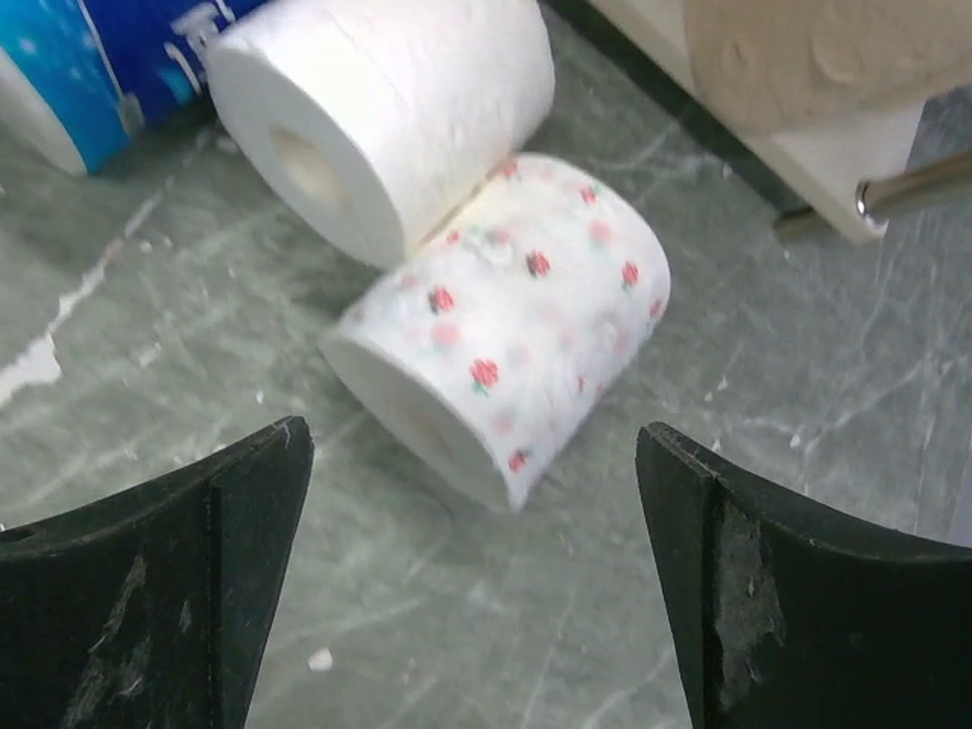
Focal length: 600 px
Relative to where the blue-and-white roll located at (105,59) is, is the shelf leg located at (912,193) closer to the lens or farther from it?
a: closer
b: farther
b
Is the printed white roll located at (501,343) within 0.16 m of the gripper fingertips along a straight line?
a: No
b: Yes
b
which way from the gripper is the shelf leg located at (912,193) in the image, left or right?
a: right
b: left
a
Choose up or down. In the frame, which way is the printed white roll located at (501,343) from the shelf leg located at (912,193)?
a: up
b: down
b
